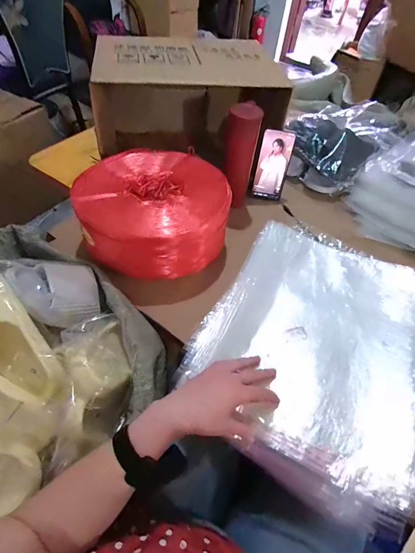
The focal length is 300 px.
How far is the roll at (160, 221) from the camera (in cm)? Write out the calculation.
Opposite edges: (70, 199), (232, 199)
True size across the view ≈ 32.7 cm
Apparent size = 232 - 70 = 162 px
Depth = focal length * true size / apparent size = 300 * 32.7 / 162 = 60.6 cm
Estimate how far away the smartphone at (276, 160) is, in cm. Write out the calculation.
Opposite edges: (281, 130), (265, 198)
True size across the view ≈ 16.7 cm
Apparent size = sqrt((281 - 265)^2 + (198 - 130)^2) = 70 px
Depth = focal length * true size / apparent size = 300 * 16.7 / 70 = 71.6 cm
